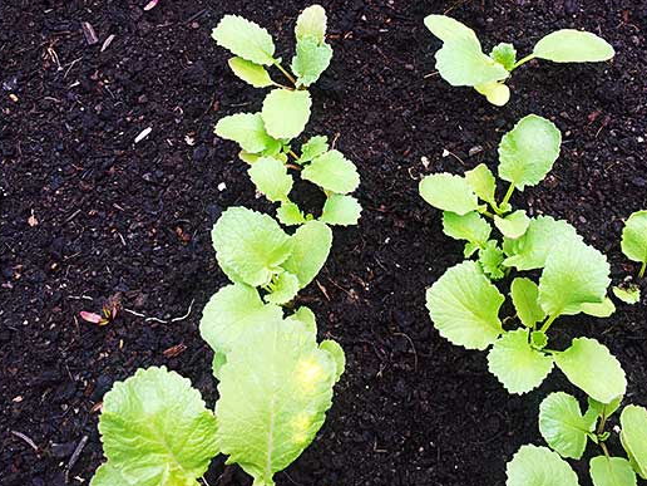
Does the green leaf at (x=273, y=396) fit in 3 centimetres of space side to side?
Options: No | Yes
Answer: No
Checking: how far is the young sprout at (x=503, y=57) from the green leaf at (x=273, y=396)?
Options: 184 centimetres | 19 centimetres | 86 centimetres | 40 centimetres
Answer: 19 centimetres
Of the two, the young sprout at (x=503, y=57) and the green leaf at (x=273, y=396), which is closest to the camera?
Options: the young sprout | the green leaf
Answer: the green leaf
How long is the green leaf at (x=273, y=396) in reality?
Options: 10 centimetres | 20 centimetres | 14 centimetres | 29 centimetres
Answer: 10 centimetres
